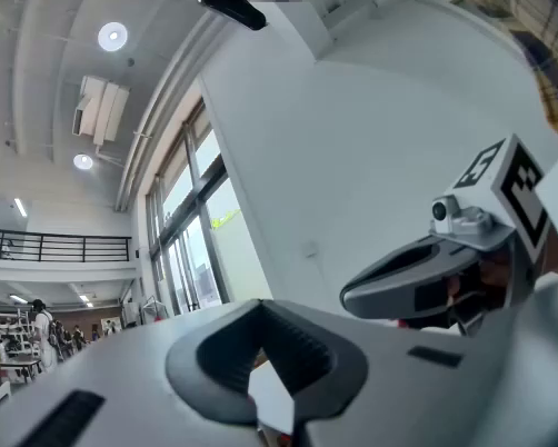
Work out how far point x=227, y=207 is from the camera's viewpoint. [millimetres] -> Approximately 1942 mm.
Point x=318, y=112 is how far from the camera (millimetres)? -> Close to 983 mm.
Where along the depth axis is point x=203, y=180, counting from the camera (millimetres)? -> About 2045 mm.
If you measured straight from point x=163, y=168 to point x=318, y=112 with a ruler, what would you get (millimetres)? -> My estimate is 3924 mm.
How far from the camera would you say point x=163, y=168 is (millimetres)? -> Looks like 3384 mm.
